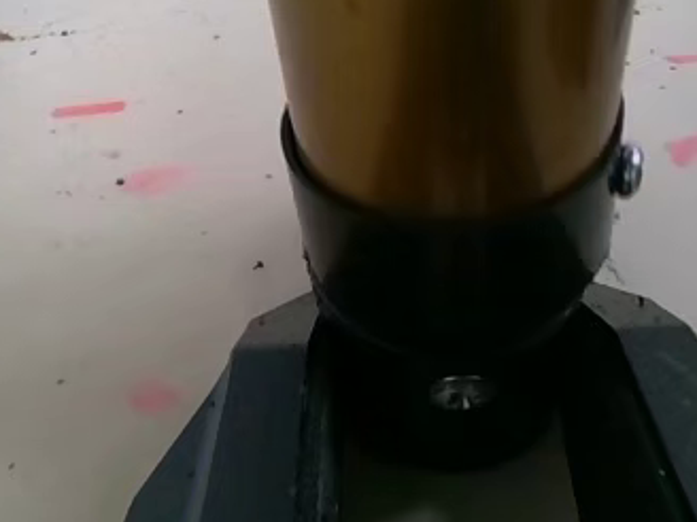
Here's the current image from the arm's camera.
[INFO] viewer distance to the point at [39, 194]: 12.2 cm.
[INFO] distance camera to the point at [45, 221]: 11.9 cm.
[INFO] farther from lens, the point at [317, 506] or the point at [343, 444]: The point at [343, 444].
